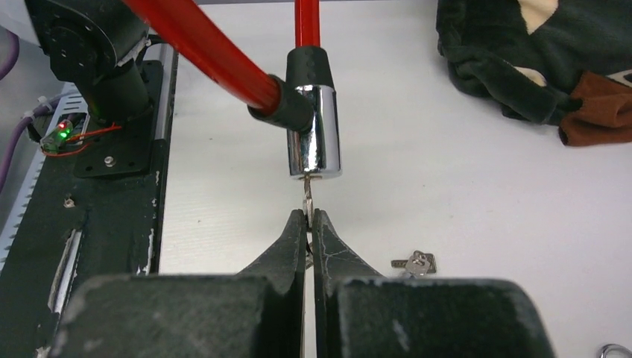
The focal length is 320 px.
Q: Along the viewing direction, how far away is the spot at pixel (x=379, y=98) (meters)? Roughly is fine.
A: 0.44 meters
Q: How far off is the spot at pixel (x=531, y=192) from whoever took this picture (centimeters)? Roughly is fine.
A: 35 centimeters
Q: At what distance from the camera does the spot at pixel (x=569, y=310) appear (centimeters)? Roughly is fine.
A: 28 centimeters
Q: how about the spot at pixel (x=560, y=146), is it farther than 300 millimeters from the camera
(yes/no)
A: yes
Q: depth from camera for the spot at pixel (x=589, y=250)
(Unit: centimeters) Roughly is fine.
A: 31 centimeters
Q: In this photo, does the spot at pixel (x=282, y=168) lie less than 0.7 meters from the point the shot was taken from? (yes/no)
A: yes
